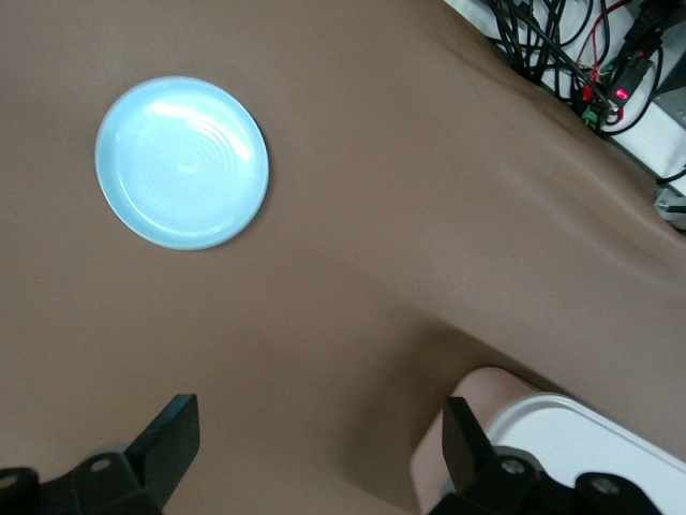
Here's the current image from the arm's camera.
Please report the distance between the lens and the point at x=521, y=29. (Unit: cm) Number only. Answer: 48.8
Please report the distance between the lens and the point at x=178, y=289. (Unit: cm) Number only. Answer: 49.5
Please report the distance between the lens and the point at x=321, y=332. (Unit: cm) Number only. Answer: 52.2
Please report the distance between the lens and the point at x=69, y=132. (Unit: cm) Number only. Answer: 45.7
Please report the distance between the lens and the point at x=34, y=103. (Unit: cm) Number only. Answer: 44.9
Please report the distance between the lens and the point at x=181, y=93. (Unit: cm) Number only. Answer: 45.4
